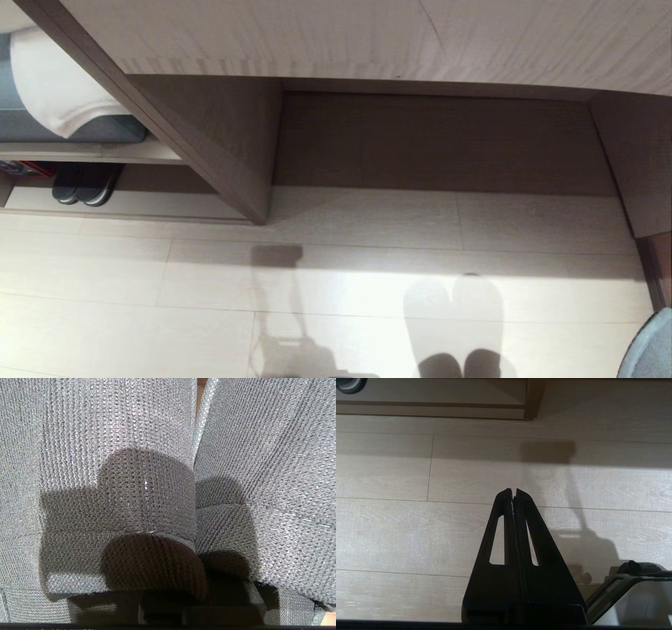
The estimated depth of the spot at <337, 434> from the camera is 0.65 meters.
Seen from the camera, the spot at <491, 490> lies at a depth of 0.63 meters.
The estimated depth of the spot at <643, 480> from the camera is 0.65 meters.
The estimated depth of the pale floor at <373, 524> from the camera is 0.61 meters.
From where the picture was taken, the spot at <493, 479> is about 0.64 meters away.
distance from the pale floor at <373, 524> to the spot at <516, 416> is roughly 0.50 meters
